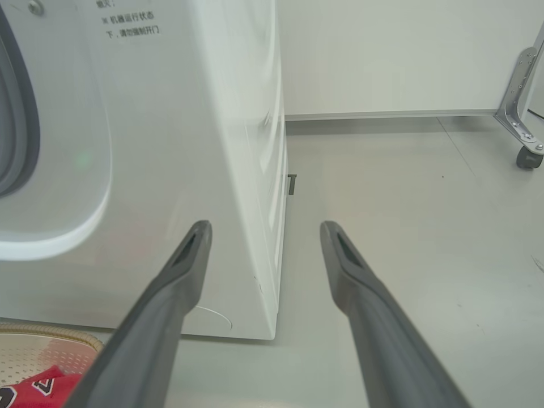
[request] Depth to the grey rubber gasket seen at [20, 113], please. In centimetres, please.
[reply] 18.0 cm
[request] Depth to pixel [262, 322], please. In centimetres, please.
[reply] 35.4 cm
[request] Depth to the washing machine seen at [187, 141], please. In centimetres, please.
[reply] 17.3 cm
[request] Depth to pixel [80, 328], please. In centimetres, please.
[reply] 43.4 cm
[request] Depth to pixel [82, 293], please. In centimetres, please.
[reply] 33.5 cm
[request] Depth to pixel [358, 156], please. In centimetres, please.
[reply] 75.0 cm
